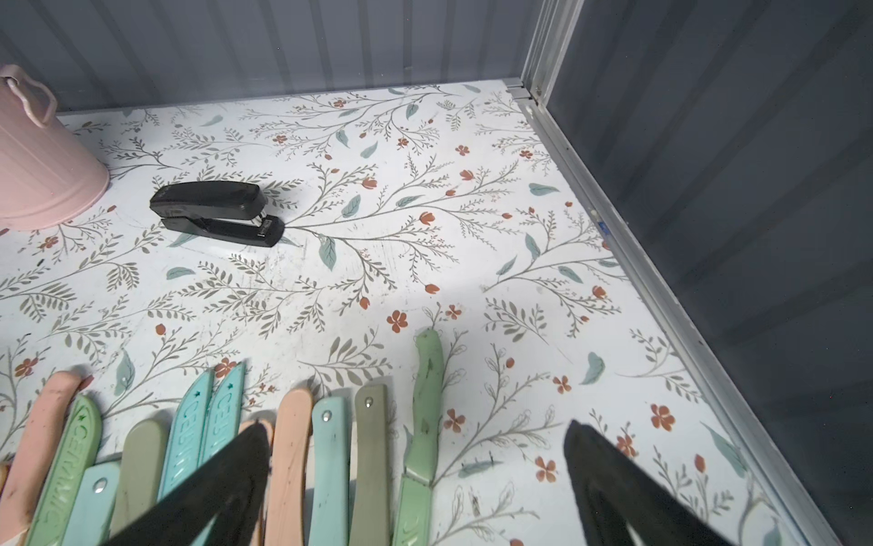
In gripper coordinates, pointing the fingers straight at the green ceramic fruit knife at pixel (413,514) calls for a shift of 0.6 centimetres to the left and 11.5 centimetres down.
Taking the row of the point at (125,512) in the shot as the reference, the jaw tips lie above it.
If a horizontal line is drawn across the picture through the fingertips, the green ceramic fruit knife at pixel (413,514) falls below it.
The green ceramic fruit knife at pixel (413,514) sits 12.1 centimetres from the gripper's fingertips.
